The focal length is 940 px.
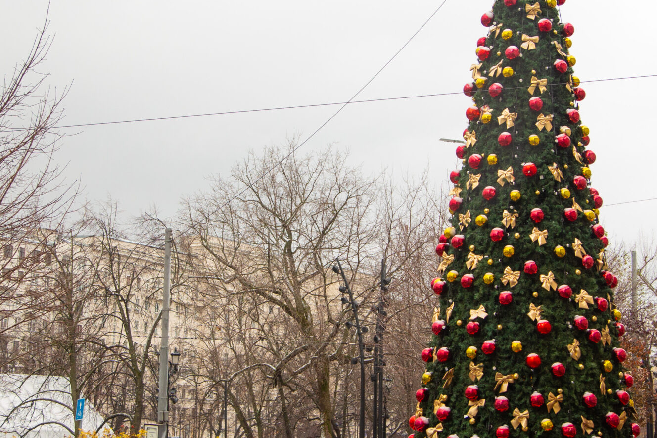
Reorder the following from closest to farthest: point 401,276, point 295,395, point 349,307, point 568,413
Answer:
1. point 568,413
2. point 349,307
3. point 401,276
4. point 295,395

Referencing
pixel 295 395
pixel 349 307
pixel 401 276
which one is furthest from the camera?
pixel 295 395

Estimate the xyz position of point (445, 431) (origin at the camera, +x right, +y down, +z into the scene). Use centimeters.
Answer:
(157, 287, 1304)

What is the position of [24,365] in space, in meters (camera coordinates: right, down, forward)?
(-11.57, 5.58, 35.37)

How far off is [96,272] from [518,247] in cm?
2386

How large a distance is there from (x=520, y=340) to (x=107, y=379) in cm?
3191

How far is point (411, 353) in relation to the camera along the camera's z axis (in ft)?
108

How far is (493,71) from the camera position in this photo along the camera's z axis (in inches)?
544

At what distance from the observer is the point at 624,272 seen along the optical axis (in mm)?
39250

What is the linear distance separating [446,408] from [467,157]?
3.59 m

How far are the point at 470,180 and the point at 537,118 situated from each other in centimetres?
127

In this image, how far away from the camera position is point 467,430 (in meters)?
12.8

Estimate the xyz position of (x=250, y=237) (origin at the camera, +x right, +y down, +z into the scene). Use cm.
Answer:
(-296, 71, 3546)

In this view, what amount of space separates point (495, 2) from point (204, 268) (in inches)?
911

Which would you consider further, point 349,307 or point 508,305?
point 349,307

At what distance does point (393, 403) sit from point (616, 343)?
24519 mm

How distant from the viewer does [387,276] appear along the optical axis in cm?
2563

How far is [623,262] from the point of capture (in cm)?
3708

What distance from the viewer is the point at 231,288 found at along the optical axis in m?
37.3

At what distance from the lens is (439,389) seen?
1330cm

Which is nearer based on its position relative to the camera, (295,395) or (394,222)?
(394,222)

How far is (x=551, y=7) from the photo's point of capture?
45.7ft

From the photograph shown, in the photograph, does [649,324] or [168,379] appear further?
[649,324]
